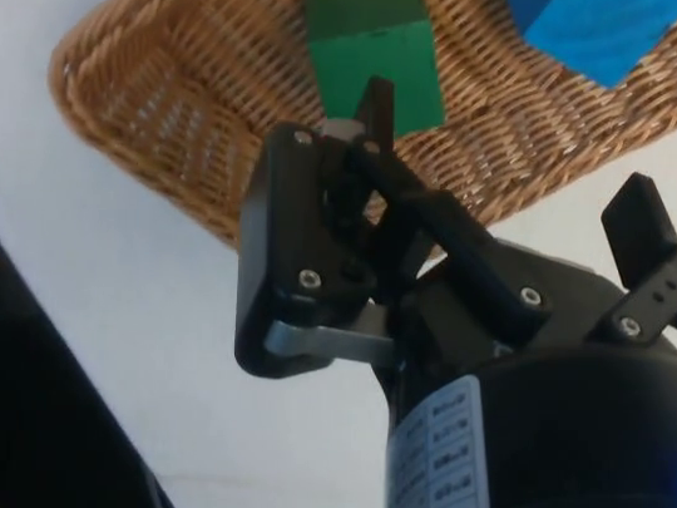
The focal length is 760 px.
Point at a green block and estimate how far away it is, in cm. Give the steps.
Location: (374, 43)
Opposite edges: (314, 71), (434, 45)
Size in the image = sqrt((434 - 314)**2 + (71 - 45)**2) = 123 px
Physical size ~ 4.8 cm
Depth = focal length * physical size / size in the image = 760 * 4.8 / 123 = 29.7 cm
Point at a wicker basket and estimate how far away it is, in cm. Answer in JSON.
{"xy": [147, 92], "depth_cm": 34.1}
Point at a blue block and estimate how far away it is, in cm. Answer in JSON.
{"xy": [601, 1], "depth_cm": 28.9}
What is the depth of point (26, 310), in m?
1.61
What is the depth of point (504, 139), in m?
0.37
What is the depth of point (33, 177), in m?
0.42
